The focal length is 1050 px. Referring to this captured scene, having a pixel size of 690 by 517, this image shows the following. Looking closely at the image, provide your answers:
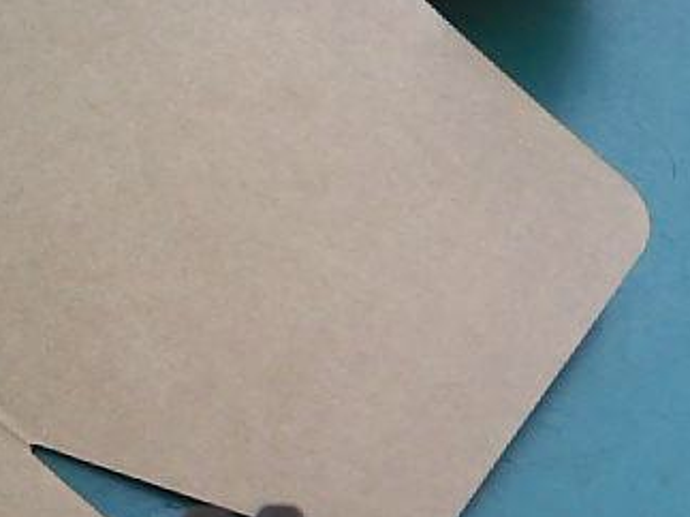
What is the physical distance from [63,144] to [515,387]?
146 mm

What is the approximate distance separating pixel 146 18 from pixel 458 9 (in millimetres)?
99

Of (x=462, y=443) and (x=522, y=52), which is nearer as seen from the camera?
(x=462, y=443)

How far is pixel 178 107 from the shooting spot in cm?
31.6

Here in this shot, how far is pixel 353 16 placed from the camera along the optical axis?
341 millimetres

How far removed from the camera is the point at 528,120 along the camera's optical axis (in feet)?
1.06

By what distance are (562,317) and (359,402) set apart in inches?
2.39

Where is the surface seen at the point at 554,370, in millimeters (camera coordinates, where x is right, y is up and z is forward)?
(54, -29, 281)

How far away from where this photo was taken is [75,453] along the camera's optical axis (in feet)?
0.84

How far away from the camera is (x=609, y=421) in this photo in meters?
0.28

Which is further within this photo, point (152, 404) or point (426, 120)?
point (426, 120)

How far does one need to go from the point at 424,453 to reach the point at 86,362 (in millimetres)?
90

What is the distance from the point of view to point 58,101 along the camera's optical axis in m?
0.31

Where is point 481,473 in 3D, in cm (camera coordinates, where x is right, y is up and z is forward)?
(3.3, -5.3, 26.4)

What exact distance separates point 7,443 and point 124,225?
0.07 meters

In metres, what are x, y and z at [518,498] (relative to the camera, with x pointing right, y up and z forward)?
(0.042, -0.059, 0.263)

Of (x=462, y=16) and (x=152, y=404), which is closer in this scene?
(x=152, y=404)

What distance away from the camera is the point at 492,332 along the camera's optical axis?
0.29 metres

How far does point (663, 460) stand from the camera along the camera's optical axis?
0.895ft

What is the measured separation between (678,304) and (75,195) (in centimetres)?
16.8

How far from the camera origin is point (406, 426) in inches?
10.60
